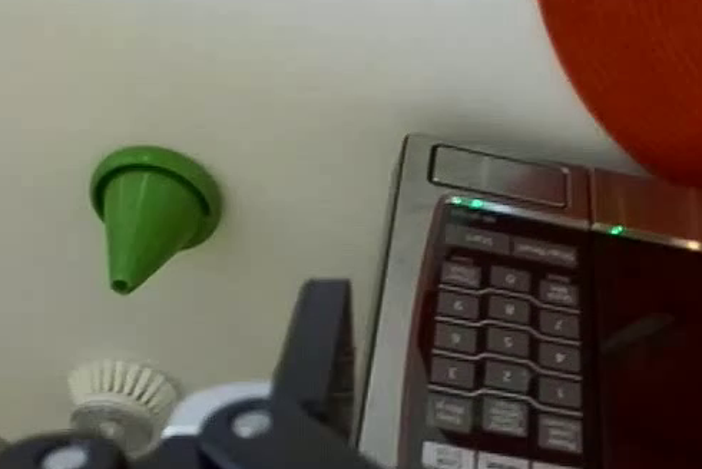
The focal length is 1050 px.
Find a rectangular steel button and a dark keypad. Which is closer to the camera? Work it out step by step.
Rectangular steel button: at (499, 177), depth ≈ 47.9 cm
Dark keypad: at (507, 362), depth ≈ 40.3 cm
Compare the depths: 40.3 < 47.9
Closer to the camera: dark keypad
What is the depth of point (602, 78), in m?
0.493
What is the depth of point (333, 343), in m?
0.136
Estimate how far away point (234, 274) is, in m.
0.606
